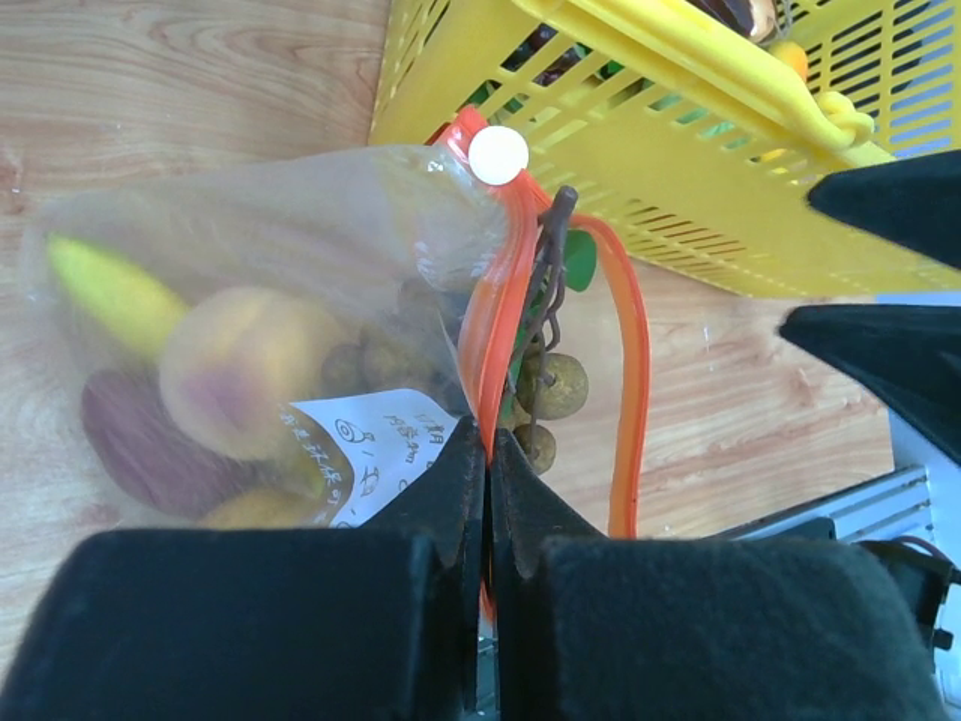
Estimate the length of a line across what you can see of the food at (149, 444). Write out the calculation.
Physical span ≈ 9.1 cm
Edge pixels: (85, 388), (217, 504)
Span in the image = √((217 − 85)² + (504 − 388)²) = 176 px
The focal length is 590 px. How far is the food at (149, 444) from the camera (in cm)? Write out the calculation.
Distance = focal length × physical span ÷ span in the image = 590 × 9.1 ÷ 176 = 30.5 cm
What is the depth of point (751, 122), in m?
0.215
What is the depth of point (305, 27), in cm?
36.1
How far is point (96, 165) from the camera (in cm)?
30.4
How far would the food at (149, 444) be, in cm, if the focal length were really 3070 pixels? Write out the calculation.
Distance = focal length × physical span ÷ span in the image = 3070 × 9.1 ÷ 176 = 158.7 cm
